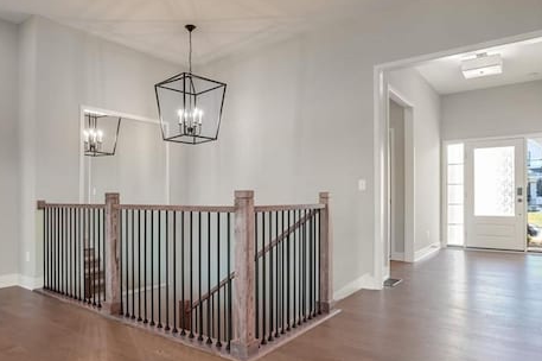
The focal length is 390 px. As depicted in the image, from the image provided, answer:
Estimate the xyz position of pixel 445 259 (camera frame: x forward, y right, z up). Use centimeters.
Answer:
(645, 280, -128)

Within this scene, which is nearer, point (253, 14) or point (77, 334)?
point (77, 334)

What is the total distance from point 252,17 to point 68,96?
7.86 ft

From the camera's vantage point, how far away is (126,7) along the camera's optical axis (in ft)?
13.5

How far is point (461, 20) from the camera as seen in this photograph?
4.00m

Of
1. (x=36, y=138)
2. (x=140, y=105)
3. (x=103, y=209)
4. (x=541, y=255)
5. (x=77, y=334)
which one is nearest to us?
(x=77, y=334)

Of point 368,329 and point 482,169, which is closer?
point 368,329

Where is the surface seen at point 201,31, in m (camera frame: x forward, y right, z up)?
(4.86, -0.90, 1.88)

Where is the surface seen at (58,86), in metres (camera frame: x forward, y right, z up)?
(4.41, -2.53, 1.12)

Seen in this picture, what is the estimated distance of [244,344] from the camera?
2.45 metres

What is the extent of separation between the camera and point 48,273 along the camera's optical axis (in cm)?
416

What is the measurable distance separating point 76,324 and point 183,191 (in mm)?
3214

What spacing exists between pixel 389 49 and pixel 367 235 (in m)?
2.09

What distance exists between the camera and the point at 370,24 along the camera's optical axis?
4.54 m

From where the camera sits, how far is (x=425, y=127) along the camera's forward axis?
707cm

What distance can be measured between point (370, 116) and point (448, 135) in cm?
429

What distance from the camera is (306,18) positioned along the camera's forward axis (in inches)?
181

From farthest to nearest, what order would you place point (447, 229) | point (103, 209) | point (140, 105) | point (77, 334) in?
1. point (447, 229)
2. point (140, 105)
3. point (103, 209)
4. point (77, 334)

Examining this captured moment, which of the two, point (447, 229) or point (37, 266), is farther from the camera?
point (447, 229)

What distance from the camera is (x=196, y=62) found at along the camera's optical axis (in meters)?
6.10

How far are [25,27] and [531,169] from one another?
8.25 meters

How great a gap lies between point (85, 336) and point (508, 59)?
6.67 meters

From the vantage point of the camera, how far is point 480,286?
452cm
